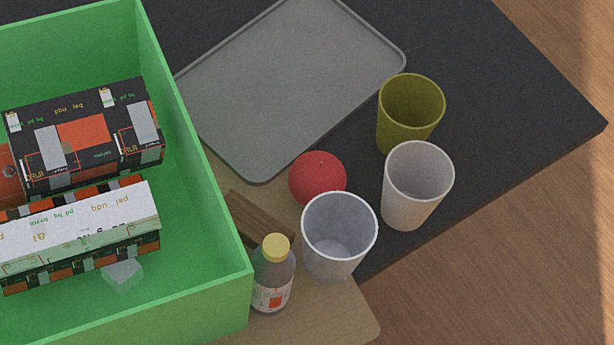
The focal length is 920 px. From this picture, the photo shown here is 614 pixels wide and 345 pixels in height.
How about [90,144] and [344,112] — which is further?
[344,112]

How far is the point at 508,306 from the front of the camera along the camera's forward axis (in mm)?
1879

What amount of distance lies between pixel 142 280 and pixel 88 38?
0.31 m

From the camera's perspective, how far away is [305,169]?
1158 millimetres

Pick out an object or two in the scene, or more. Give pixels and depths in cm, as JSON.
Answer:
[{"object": "box", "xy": [66, 231], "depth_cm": 97.8}, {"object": "tray", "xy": [285, 82], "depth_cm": 129.8}, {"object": "cup", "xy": [415, 180], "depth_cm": 120.7}]

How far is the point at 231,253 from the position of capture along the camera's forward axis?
3.373 ft

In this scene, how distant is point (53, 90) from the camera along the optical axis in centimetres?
122.8

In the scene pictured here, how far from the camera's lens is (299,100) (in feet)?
4.22

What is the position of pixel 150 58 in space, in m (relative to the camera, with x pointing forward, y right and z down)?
(1.154, -0.196, -0.143)

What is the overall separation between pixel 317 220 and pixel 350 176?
0.12 meters

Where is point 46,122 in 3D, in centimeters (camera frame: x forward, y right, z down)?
(105.2, -29.8, -5.8)

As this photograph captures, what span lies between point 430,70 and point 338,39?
0.462 feet

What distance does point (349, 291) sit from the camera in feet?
3.79

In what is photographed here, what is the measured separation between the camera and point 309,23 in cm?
135.5

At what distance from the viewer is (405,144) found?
1144 mm

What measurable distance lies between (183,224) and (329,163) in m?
0.20

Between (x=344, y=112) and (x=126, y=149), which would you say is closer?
(x=126, y=149)
